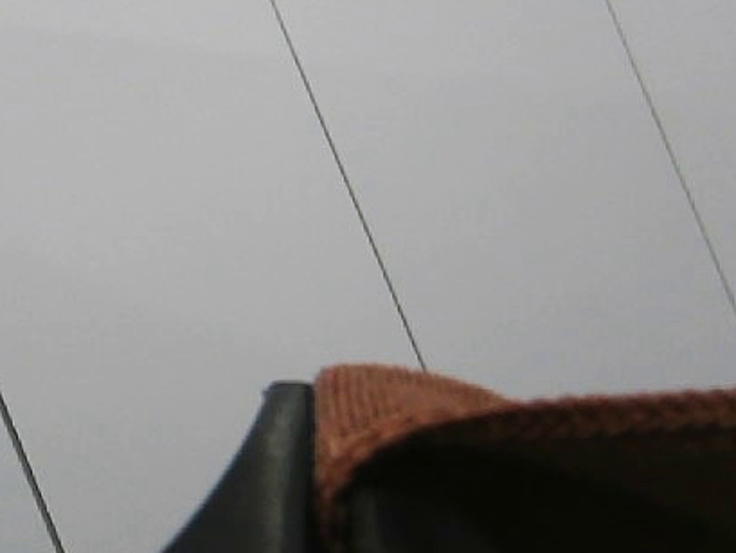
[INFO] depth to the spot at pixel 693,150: 0.96 m
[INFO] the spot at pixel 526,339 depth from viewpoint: 0.89 m
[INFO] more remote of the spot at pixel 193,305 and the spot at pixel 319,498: The spot at pixel 193,305
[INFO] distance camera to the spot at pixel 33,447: 0.70 m
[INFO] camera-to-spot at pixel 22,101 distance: 0.70 m
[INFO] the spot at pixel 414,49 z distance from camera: 0.85 m
